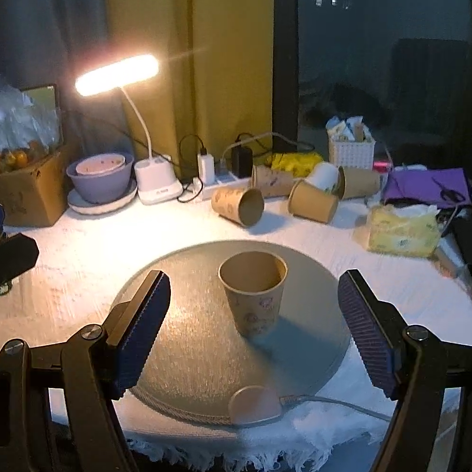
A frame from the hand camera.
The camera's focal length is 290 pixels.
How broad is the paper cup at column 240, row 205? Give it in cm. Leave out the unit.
6.1
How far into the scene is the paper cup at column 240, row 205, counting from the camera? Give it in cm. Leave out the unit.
52.7
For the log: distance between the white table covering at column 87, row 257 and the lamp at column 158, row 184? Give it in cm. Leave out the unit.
25.4
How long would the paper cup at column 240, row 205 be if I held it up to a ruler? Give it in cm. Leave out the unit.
9.7
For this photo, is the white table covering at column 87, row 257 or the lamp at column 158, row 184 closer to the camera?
white table covering
